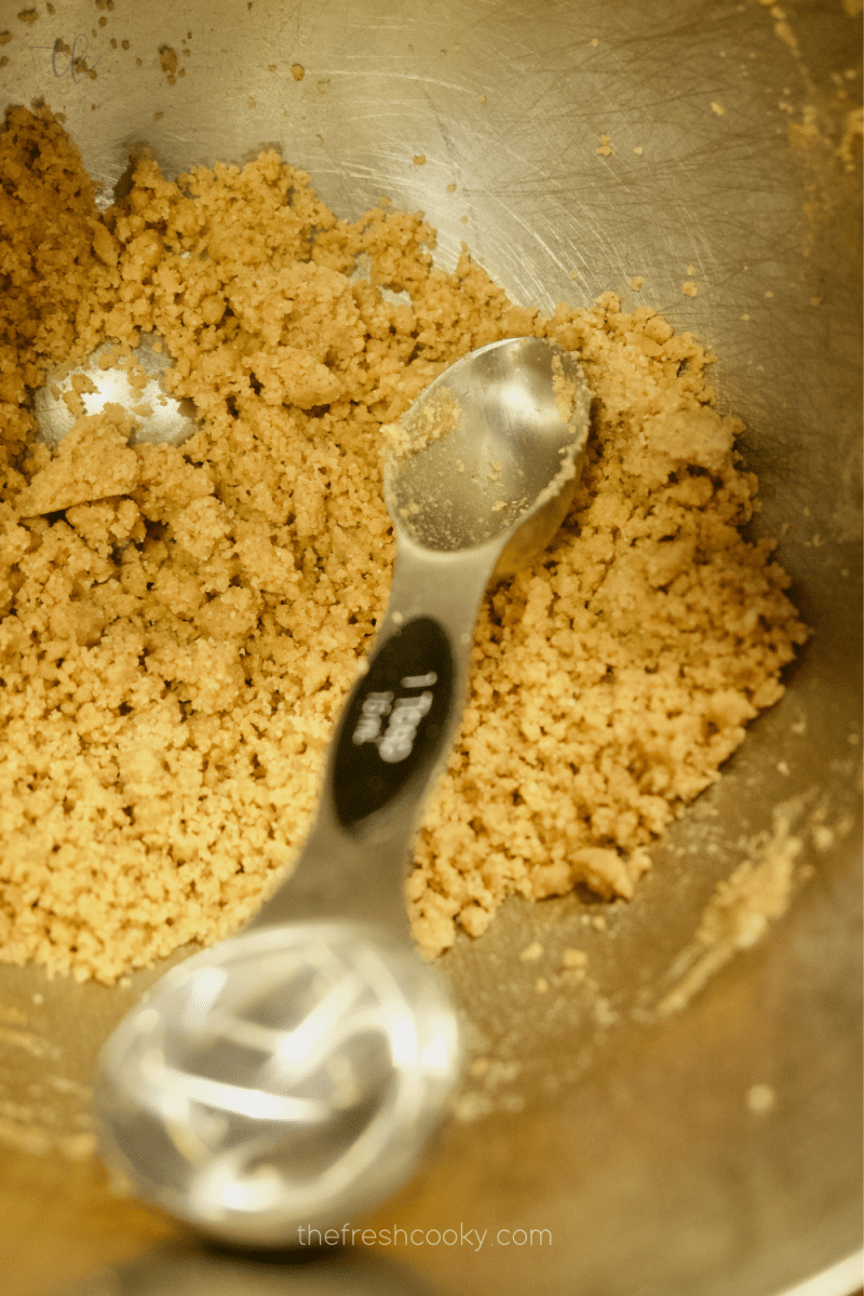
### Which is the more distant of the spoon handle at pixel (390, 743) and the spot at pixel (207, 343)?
spot at pixel (207, 343)

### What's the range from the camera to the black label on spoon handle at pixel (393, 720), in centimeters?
15.8

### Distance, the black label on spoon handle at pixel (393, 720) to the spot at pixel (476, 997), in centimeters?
5.0

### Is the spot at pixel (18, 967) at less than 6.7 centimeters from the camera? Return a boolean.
false

